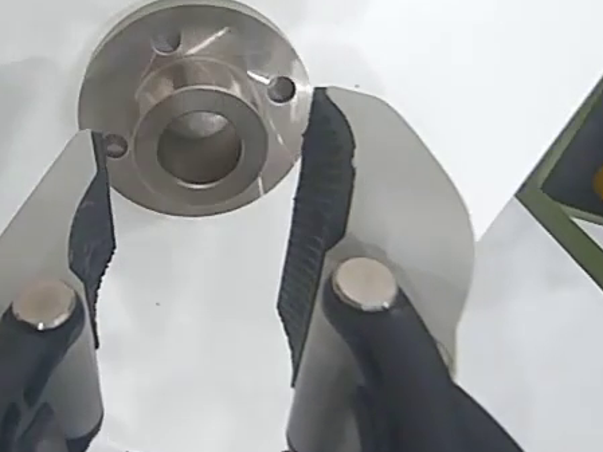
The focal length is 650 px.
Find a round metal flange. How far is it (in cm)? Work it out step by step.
Location: (198, 95)
Edges: (145, 7), (247, 202)
Apparent span = √((247 - 145)² + (202 - 7)²) = 220 px
Real span ≈ 5.1 cm
Depth = focal length × real span / apparent span = 650 × 5.1 / 220 = 15.1 cm
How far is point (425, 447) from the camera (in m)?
0.066
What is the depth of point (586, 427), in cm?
122.5
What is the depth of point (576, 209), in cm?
80.1
